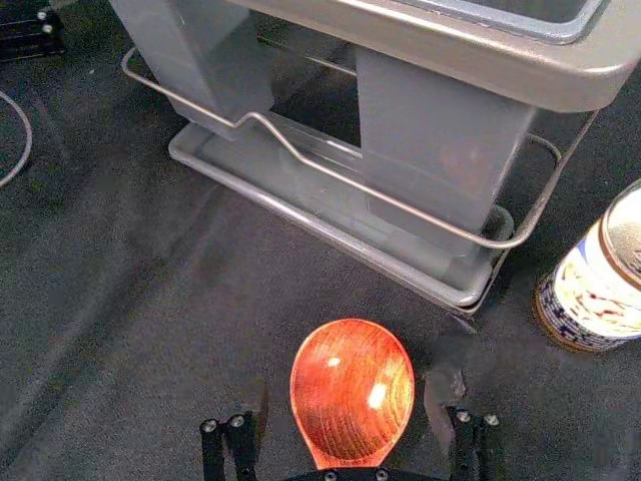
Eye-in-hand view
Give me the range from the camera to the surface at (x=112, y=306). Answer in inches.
It's about 10.4 inches away.
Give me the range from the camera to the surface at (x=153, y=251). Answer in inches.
It's about 11.0 inches away.
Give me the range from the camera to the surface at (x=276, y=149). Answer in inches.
It's about 11.1 inches away.
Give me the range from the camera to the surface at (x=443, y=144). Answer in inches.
It's about 5.7 inches away.
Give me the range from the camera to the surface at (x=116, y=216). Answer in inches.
It's about 11.6 inches away.
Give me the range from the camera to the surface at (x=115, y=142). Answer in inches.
It's about 12.9 inches away.
